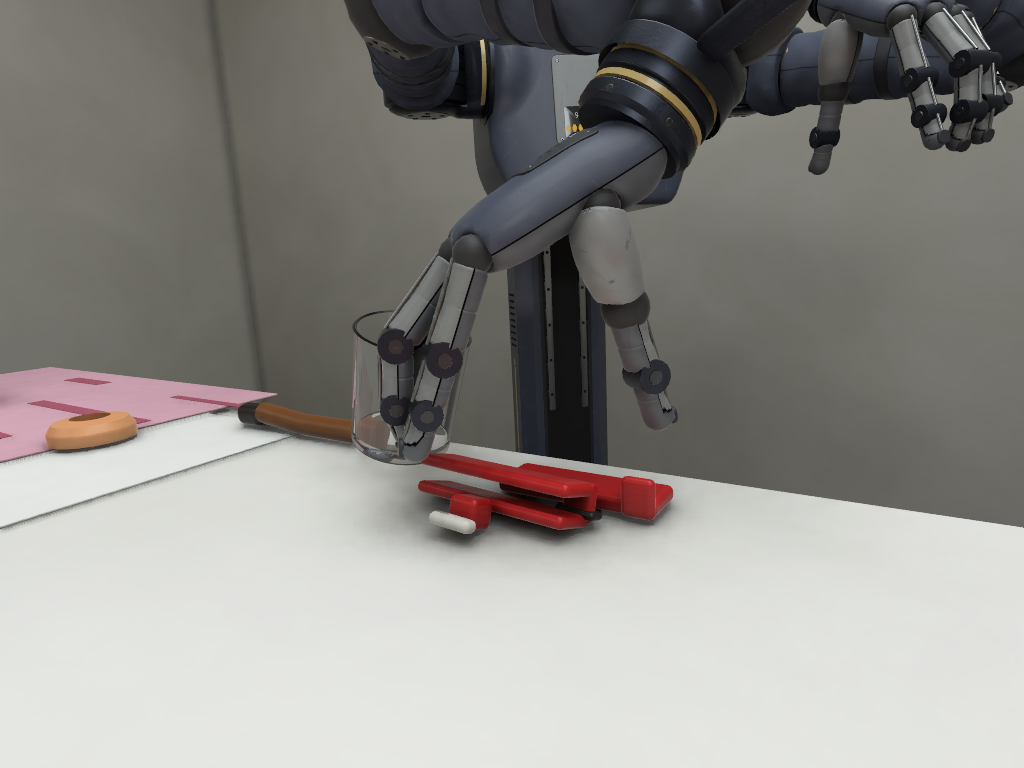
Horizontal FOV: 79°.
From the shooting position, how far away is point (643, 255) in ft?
4.845

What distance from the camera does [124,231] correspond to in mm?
1944

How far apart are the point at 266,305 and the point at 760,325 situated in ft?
5.671

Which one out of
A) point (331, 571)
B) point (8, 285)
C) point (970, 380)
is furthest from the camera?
point (8, 285)

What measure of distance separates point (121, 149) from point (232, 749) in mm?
2258

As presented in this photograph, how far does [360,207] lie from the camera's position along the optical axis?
1937 millimetres

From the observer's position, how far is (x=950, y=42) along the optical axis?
0.399 metres

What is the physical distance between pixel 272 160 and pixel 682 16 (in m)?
2.149

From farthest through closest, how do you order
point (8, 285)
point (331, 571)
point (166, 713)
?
point (8, 285) > point (331, 571) > point (166, 713)

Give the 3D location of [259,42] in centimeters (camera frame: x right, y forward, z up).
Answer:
(-83.3, 203.7, 112.7)

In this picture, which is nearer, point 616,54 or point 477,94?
point 616,54

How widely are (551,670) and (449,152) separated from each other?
1.711 m

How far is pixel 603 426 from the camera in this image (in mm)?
1115

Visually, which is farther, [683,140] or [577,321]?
[577,321]

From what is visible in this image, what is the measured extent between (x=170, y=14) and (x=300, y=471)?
2.297m

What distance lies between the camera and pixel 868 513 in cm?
27.6

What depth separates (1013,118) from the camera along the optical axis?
3.526 feet

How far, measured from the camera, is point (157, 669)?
191 millimetres

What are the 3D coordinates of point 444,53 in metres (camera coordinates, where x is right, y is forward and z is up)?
(-0.066, 0.601, 0.322)

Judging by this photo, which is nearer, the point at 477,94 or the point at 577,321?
the point at 477,94

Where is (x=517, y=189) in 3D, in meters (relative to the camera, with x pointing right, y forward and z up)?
(0.002, 0.256, 0.081)

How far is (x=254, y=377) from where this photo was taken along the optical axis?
236.7 cm

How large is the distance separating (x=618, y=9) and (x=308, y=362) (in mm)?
2070
